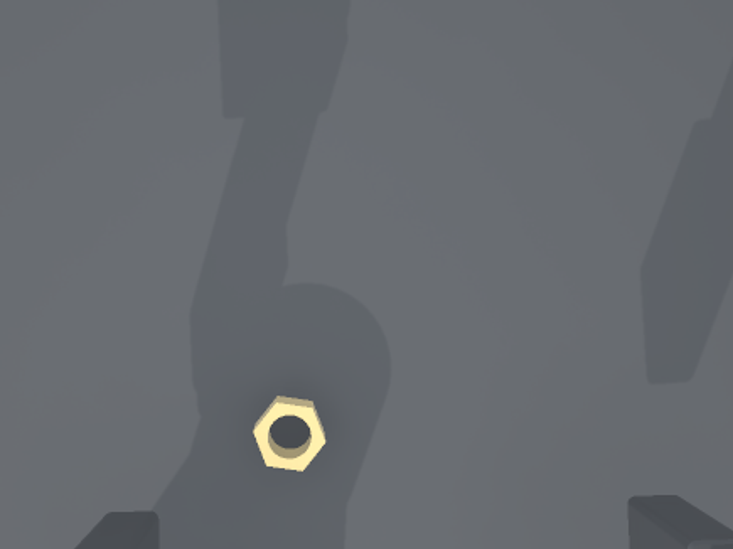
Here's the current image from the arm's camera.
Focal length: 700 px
What distance separates the point at (659, 359) from the camera? A rough figure will do.
Answer: 156 millimeters
How far is the nut at (280, 453) from me, looking through this camera? A rough figure will do.
Answer: 145 millimeters
Guess how far the point at (661, 63) is from the lens. A rough figure will do.
Answer: 154 millimeters
What's the distance from my viewpoint to the point at (403, 174)? A rough figure will do.
Answer: 150 millimeters
Checking: how far is the point at (600, 337) from my camera right now? A rough figure will do.
Answer: 155 millimeters
What's the range from the camera to the point at (351, 288)? A rough figure will do.
Answer: 150 millimeters
How far into the scene is the point at (253, 29), counting from the camera? A rough figure will do.
Answer: 146 millimeters
